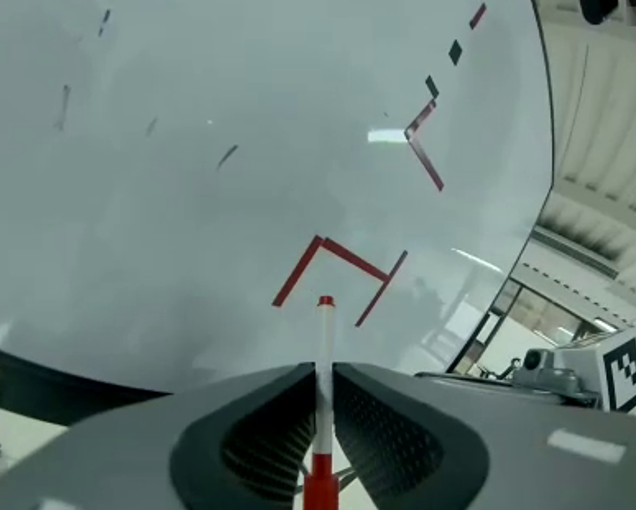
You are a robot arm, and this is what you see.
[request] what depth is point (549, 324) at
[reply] Approx. 3.752 m.
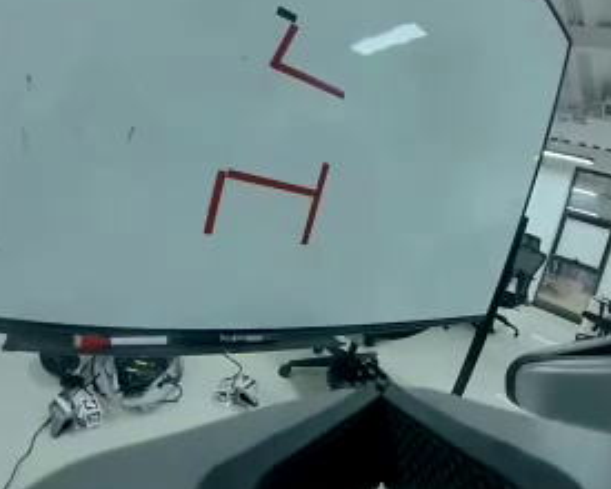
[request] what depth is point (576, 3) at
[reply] Approx. 1.551 m.
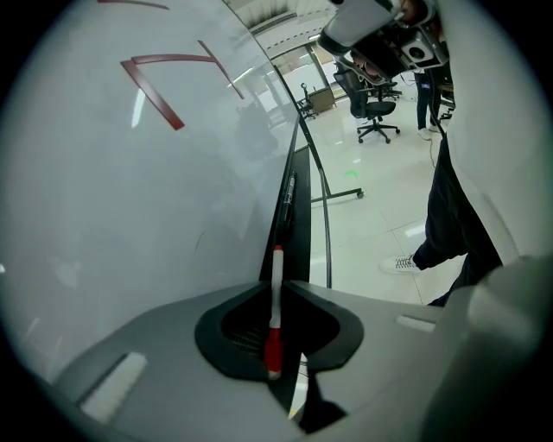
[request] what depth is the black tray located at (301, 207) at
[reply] Approx. 0.170 m.
